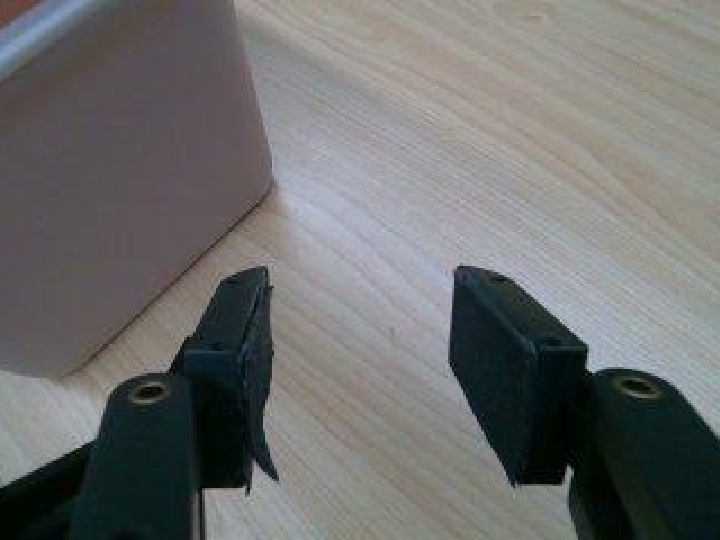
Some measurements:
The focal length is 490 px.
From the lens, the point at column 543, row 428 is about 76 mm away.
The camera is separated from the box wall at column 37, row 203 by 136 mm.
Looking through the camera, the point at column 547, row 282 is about 221 mm away.
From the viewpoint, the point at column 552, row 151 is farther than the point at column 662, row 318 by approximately 35 mm.
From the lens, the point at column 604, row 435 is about 66 mm away.
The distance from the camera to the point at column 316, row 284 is 221 mm.
